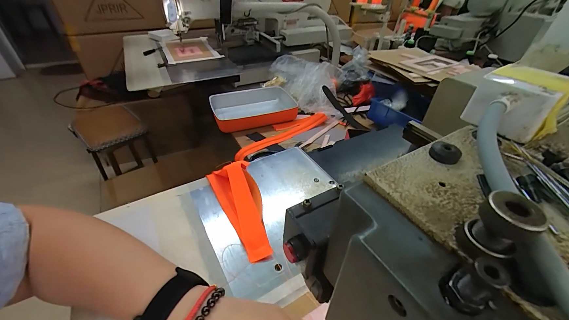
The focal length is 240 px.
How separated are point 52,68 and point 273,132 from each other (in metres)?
2.40

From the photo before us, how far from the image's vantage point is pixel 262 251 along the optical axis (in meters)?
0.34

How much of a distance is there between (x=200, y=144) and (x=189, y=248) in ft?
4.40

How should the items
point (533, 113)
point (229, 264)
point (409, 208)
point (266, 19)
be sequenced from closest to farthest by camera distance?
point (409, 208), point (533, 113), point (229, 264), point (266, 19)

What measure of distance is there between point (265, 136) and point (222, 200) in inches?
13.34

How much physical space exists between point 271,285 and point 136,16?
5.227 feet

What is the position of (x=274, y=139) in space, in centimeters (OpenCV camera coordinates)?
(-2.9, -6.1, 71.5)

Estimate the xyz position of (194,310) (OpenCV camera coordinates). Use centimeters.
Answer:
(-7.6, 12.8, 20.8)

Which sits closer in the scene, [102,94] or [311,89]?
[311,89]

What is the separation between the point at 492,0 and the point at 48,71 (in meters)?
3.13

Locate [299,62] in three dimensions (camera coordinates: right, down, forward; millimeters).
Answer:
(63, -402, 1013)

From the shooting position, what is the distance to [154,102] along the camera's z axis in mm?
1419

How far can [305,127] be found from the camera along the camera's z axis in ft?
2.52

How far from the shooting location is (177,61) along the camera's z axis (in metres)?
0.97

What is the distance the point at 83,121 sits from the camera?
3.886 feet

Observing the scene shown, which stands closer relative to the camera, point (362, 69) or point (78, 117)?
point (362, 69)

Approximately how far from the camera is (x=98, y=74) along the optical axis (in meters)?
1.37

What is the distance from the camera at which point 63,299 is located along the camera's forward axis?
0.804 ft

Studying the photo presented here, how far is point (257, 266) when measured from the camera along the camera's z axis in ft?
1.10

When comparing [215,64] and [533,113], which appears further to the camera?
[215,64]

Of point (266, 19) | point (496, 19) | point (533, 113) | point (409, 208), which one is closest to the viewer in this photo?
point (409, 208)

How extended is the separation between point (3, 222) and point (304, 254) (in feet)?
0.94

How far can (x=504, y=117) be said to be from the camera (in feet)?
0.52
